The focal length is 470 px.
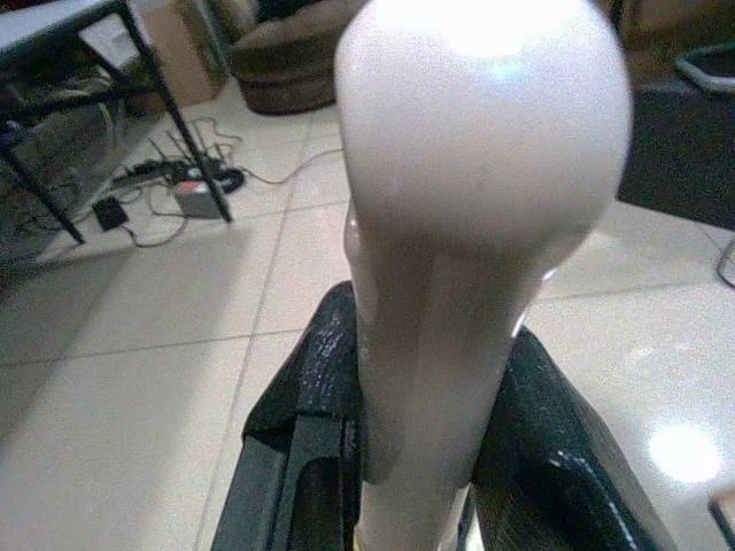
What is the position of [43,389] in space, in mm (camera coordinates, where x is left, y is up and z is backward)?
(676, -240, -964)

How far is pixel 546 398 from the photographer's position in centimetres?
6.2

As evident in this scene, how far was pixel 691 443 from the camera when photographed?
0.663 m

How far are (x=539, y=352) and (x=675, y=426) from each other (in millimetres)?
773

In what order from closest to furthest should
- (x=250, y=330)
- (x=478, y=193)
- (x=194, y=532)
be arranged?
1. (x=478, y=193)
2. (x=194, y=532)
3. (x=250, y=330)

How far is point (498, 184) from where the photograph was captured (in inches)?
2.08

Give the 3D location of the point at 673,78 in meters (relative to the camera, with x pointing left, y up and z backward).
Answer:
(-0.566, 0.365, -0.877)

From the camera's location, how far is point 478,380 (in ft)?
0.194

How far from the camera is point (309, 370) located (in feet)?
0.209

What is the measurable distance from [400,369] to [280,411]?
0.054ft

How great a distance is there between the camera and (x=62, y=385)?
3.163ft

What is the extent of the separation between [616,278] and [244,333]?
2.449 feet

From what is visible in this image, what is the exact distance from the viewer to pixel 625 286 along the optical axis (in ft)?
2.884

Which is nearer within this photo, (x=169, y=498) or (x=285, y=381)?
(x=285, y=381)

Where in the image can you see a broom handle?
[482, 149]

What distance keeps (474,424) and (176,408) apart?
0.918 m

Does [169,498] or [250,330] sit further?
[250,330]

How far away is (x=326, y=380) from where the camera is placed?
0.205 ft
